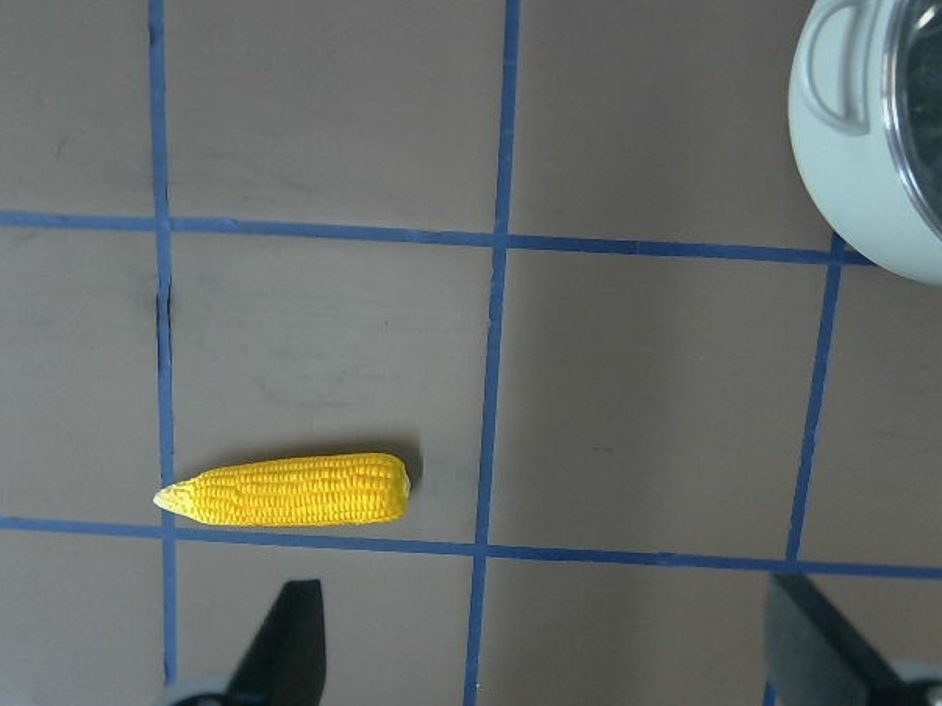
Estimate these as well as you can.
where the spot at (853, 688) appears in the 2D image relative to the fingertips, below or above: Below.
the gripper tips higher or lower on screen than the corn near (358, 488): Lower.
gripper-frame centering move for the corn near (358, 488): Left 0.098 m, down 0.084 m.
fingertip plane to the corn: 0.330 m.
